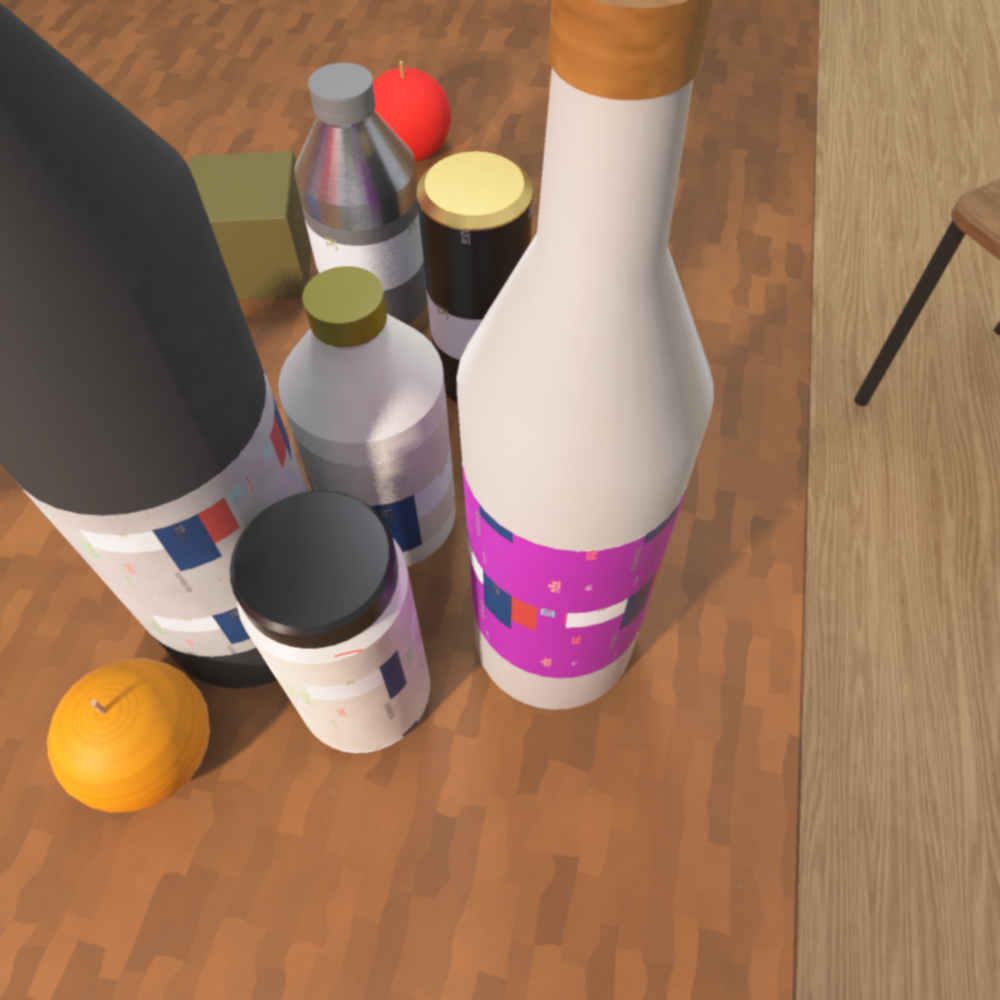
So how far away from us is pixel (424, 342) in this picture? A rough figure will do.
354 mm
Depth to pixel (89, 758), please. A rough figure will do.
322 mm
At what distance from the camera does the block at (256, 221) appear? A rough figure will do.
478 mm
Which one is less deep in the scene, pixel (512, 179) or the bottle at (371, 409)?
The bottle at (371, 409)
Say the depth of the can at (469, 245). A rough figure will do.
377 mm
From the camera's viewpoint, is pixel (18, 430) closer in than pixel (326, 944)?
Yes
